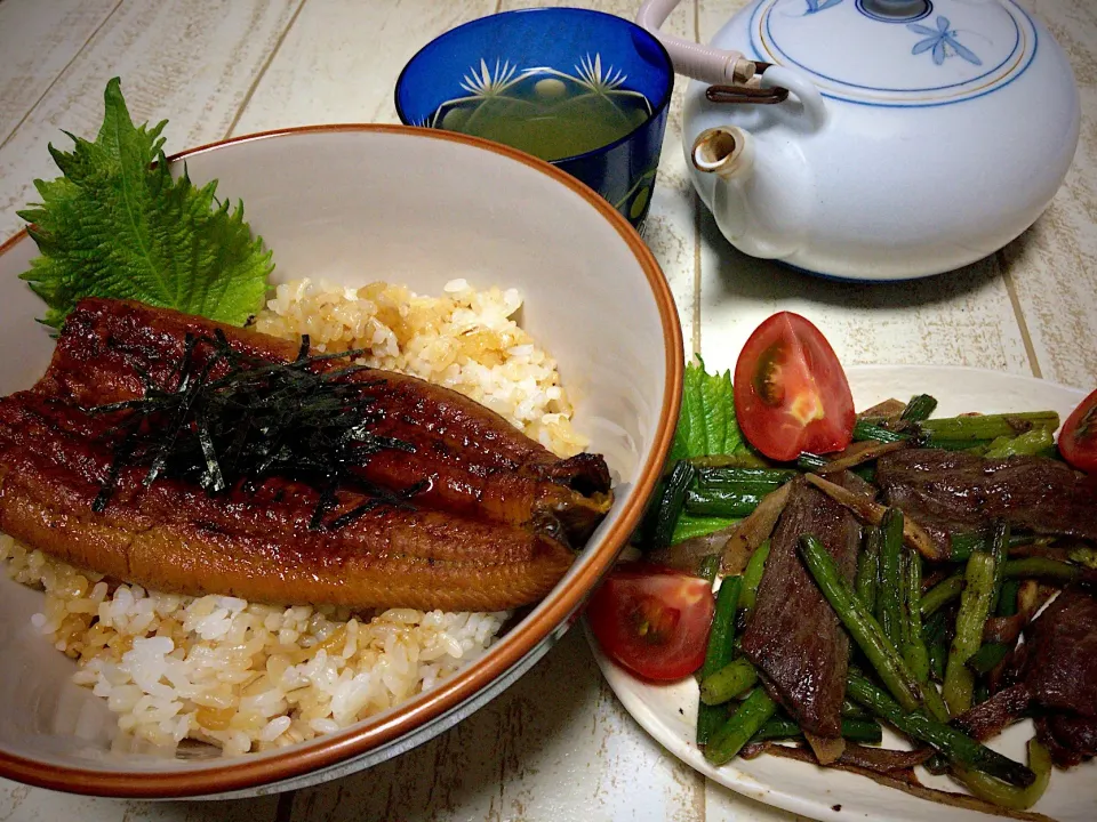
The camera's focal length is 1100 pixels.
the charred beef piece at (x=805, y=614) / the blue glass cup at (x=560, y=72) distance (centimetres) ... 21.3
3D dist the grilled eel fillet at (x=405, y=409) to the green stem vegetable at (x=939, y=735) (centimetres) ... 15.0
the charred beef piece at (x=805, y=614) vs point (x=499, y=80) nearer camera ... charred beef piece at (x=805, y=614)
